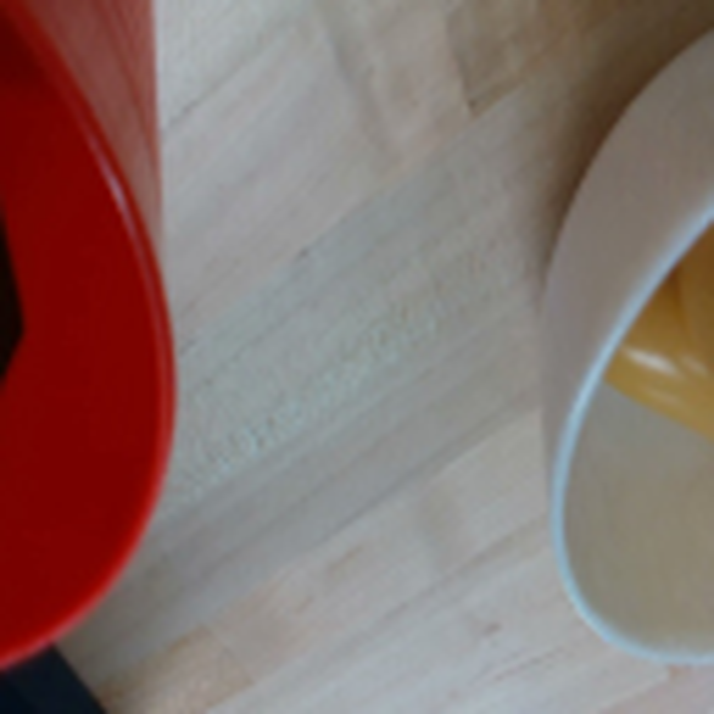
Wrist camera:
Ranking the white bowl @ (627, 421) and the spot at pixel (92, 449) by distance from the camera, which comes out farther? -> the white bowl @ (627, 421)
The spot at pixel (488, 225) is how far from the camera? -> about 0.164 m
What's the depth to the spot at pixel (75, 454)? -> about 0.084 m
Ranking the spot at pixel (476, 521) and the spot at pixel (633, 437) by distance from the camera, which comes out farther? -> the spot at pixel (476, 521)
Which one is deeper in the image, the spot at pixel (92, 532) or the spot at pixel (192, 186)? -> the spot at pixel (192, 186)
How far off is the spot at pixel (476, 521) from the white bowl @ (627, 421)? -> about 0.054 m
